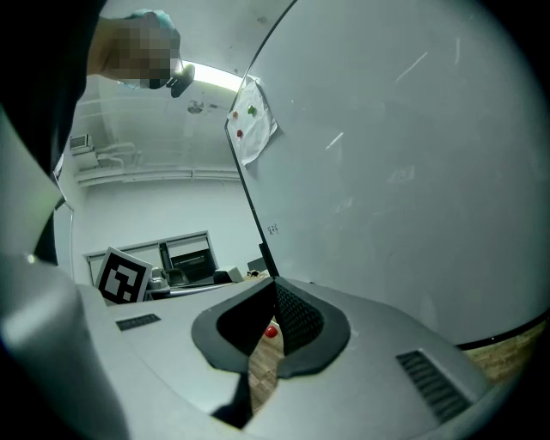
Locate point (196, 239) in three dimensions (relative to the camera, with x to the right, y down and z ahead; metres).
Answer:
(-1.414, 0.387, 2.114)

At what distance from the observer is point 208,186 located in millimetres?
2490

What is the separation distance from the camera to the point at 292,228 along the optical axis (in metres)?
0.303

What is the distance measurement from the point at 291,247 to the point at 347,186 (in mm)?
193

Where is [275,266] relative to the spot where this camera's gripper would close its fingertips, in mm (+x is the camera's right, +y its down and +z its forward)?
(8, 102, 288)

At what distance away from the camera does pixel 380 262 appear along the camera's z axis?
0.161 m

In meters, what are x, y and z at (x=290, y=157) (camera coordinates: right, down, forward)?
(0.034, -0.129, 0.264)

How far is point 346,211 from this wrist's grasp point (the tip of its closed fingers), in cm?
16.4

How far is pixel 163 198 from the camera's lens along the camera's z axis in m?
1.906

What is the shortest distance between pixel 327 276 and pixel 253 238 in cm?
249.4

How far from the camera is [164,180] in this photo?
6.524ft

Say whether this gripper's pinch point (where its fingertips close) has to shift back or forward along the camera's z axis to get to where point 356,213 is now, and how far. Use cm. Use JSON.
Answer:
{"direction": "forward", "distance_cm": 7.6}

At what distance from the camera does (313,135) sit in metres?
0.210

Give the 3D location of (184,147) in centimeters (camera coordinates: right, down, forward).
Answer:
(-182.9, -142.0, 212.0)

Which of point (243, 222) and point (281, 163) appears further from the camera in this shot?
point (243, 222)

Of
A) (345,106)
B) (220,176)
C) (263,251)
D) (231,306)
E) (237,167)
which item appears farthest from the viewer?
(220,176)

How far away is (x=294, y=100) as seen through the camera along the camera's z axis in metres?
0.216

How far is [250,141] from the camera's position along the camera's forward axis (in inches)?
14.62

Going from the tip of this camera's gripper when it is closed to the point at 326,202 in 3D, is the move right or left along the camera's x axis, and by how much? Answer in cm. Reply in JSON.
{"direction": "right", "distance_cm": 9.9}

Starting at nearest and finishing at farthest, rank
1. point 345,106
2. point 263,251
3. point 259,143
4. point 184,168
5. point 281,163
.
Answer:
point 345,106, point 281,163, point 259,143, point 263,251, point 184,168

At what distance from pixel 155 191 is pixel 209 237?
1.340m

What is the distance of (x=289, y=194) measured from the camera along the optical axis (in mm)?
291

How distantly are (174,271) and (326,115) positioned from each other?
1.522 metres

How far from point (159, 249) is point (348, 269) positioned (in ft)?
8.319

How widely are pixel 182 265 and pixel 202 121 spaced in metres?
2.561

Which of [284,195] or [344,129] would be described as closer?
[344,129]

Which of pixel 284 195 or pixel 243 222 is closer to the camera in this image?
pixel 284 195
